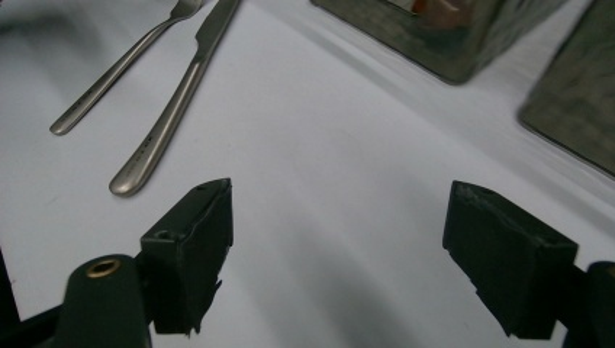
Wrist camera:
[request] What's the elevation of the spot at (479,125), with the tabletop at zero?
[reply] It's 0.0 in up.
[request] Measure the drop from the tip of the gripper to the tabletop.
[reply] The drop is 2.0 in.
